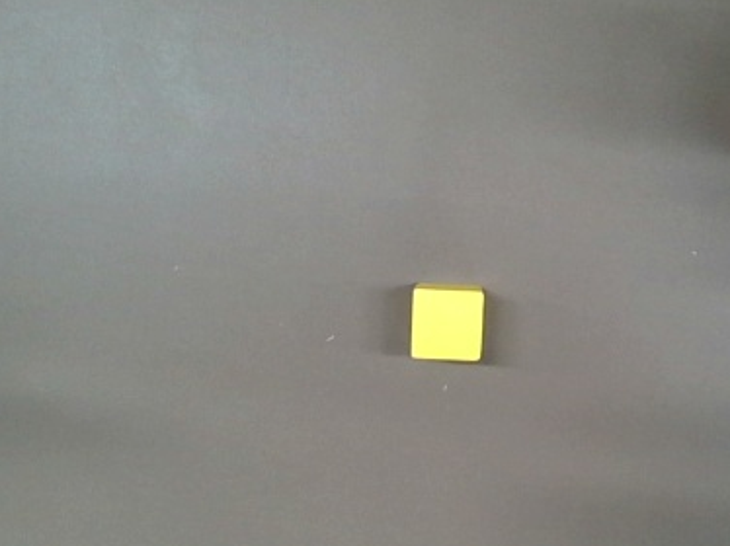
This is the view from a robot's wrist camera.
If you stretched a string from the spot at pixel column 699, row 355 straight to the yellow block at column 446, row 324, how long would it be?
1. 30 centimetres 2. 20 centimetres
Answer: 2
How far is the spot at pixel column 254, row 221 away from the spot at pixel column 276, row 517?
1. 105 centimetres 2. 50 centimetres 3. 24 centimetres 4. 11 centimetres
Answer: 3
How far is the yellow block at column 446, row 324 from me, looking through this camera?
1. 53 centimetres 2. 143 centimetres 3. 87 centimetres 4. 234 centimetres
Answer: 1
Taking depth into account, what's the distance between the spot at pixel column 116, row 268 and the spot at pixel column 98, row 316?
1. 9 centimetres 2. 18 centimetres 3. 4 centimetres
Answer: 3
